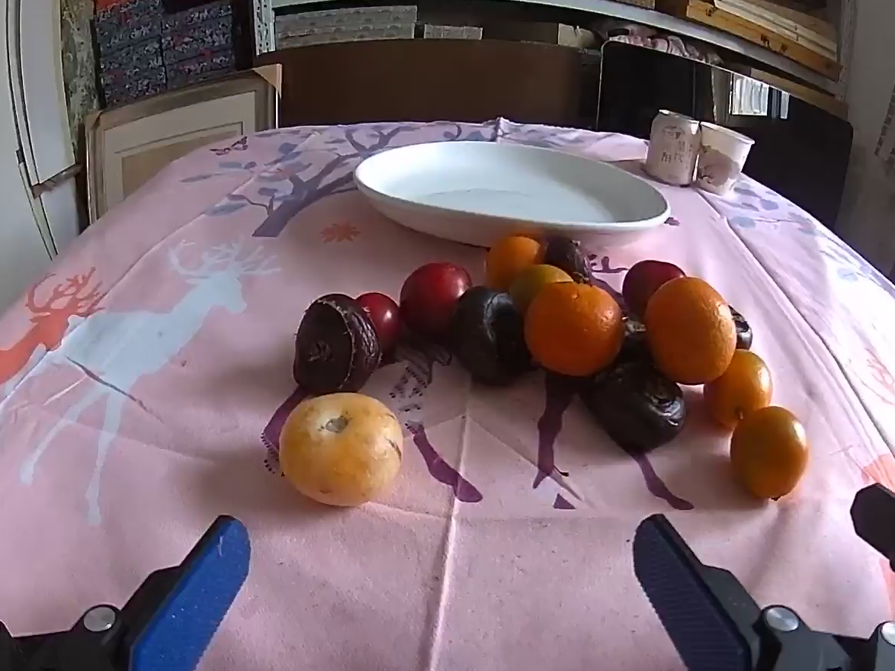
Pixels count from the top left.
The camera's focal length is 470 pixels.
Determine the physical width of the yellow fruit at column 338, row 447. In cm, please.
Around 4 cm, I'd say.

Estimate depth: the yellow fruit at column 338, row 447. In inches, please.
It's about 6 in away.

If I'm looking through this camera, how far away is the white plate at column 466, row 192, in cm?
It's roughly 39 cm from the lens.

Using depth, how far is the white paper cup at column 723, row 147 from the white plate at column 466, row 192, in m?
Approximately 0.35 m.

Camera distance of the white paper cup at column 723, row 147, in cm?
It's 44 cm away.

